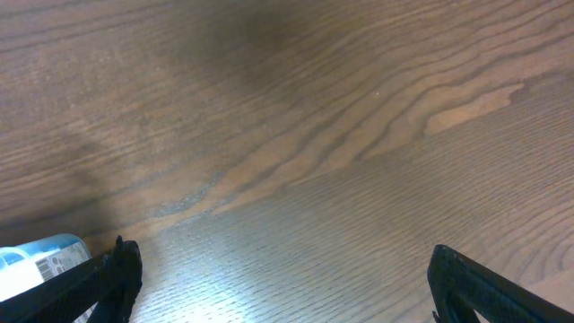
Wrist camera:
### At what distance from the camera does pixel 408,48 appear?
Pixel 408,48 lies at roughly 0.292 m from the camera.

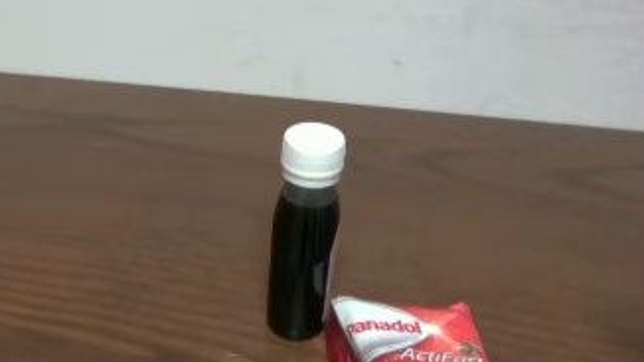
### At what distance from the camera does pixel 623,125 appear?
Pixel 623,125 lies at roughly 0.615 m from the camera.

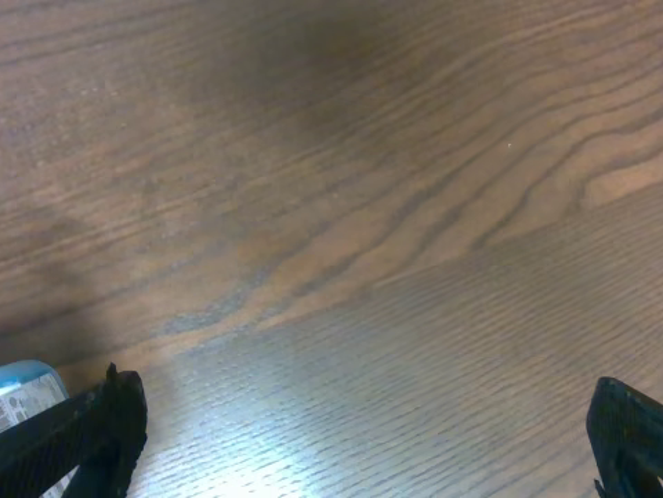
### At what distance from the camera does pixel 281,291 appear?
Pixel 281,291 lies at roughly 0.273 m from the camera.

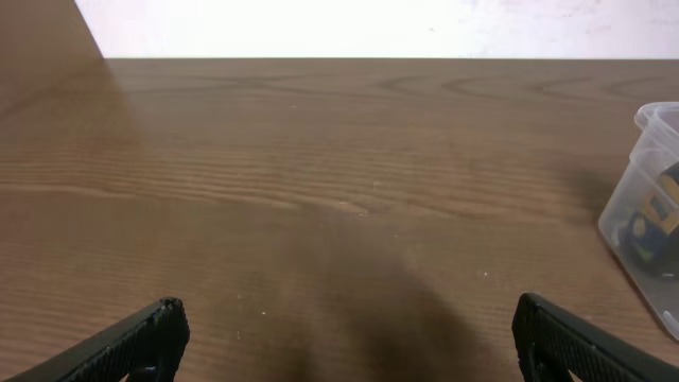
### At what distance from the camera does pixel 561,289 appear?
Pixel 561,289 lies at roughly 0.237 m from the camera.

